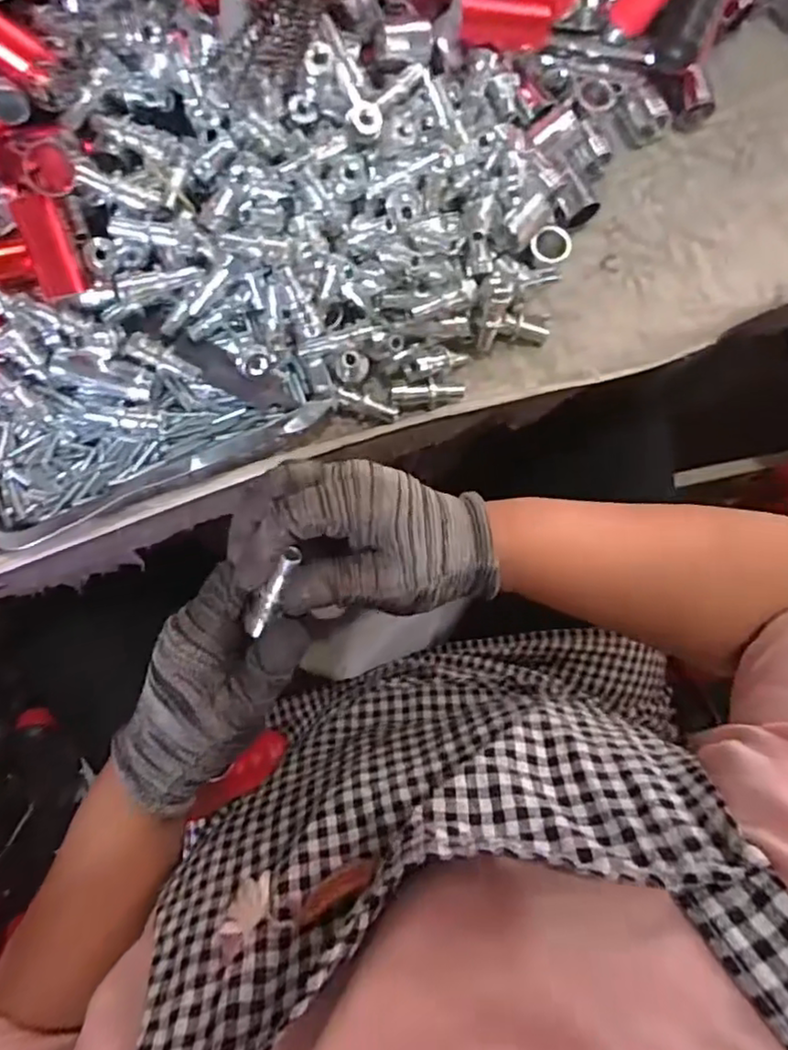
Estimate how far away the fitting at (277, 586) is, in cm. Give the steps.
Opposite edges: (296, 545), (249, 636)
Actual span ~ 5.2 cm
Apparent span = sqrt((296 - 249)**2 + (636 - 545)**2) = 102 px
Focal length ~ 640 px
Depth = focal length * actual span / apparent span = 640 * 5.2 / 102 = 32.6 cm
